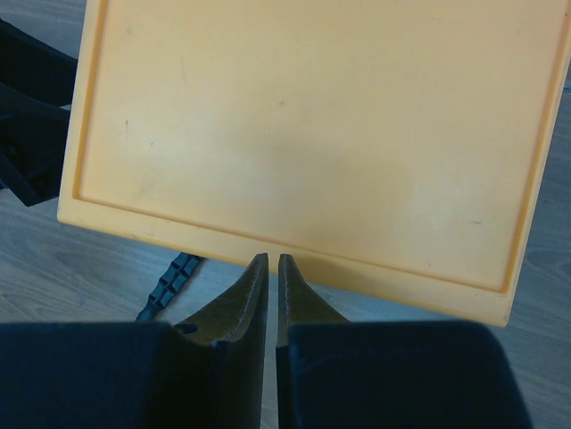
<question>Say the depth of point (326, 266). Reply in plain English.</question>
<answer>Looks like 15.2 cm.</answer>
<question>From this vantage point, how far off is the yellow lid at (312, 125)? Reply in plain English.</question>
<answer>I'd estimate 15.1 cm.</answer>
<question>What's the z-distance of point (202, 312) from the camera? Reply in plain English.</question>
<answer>8.8 cm.</answer>
